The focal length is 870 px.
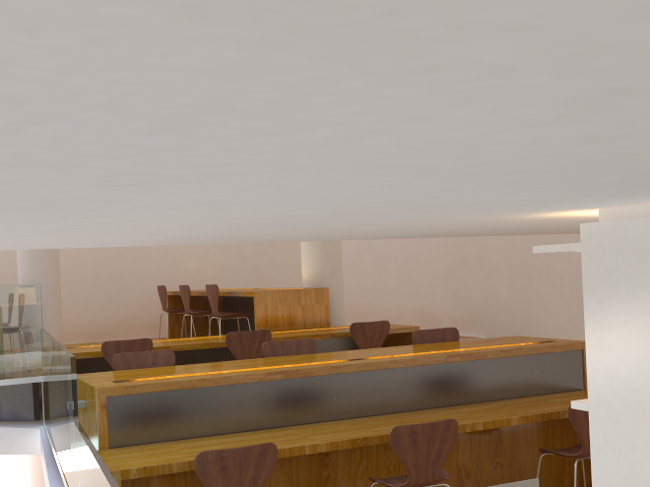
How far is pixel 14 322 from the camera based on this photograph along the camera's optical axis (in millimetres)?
7156

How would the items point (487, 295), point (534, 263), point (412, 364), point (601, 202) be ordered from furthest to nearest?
point (487, 295) → point (534, 263) → point (412, 364) → point (601, 202)

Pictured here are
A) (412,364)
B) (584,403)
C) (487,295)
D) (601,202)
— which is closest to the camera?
(601,202)

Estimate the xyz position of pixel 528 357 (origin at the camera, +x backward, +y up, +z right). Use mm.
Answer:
(-5510, -722, 1283)

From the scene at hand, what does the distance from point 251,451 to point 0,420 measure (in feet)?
13.9

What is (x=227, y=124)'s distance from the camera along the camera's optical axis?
591 millimetres

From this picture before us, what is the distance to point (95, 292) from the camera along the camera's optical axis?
11063mm

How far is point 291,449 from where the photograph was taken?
13.8 ft

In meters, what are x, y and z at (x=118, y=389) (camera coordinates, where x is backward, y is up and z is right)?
(-4.40, -0.74, -1.05)

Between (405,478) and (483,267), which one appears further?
(483,267)

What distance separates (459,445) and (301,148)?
4.74m

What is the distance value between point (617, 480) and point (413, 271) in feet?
28.7

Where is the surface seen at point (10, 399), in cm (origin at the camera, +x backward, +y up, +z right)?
(-734, -133, -267)

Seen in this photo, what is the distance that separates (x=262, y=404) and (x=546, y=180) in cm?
381

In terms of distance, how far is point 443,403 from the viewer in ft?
17.1

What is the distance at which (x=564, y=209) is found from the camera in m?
1.72

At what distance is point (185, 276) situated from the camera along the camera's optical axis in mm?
11578

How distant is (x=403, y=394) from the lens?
201 inches

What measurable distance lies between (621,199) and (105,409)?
3.40 meters

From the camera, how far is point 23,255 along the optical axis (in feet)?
29.5

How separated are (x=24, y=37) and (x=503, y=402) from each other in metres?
5.18

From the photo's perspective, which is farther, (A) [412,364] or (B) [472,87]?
(A) [412,364]

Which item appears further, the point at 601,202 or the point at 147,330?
the point at 147,330
